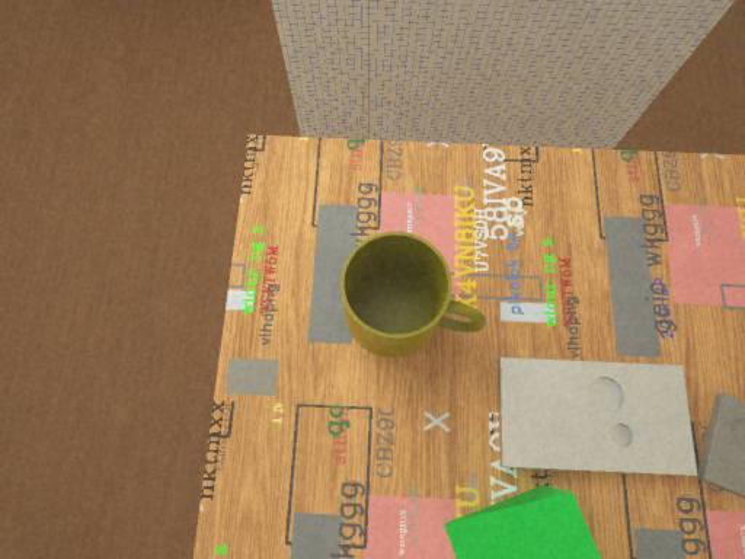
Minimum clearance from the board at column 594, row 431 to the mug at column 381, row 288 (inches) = 1.5
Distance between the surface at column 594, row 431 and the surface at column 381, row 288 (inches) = 8.8
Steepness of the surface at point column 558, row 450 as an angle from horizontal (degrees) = 0
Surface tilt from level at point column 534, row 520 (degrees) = 38
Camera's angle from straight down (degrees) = 18
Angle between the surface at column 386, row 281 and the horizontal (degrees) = 0
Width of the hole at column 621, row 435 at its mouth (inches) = 0.8
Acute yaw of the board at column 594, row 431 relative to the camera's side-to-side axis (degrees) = 2
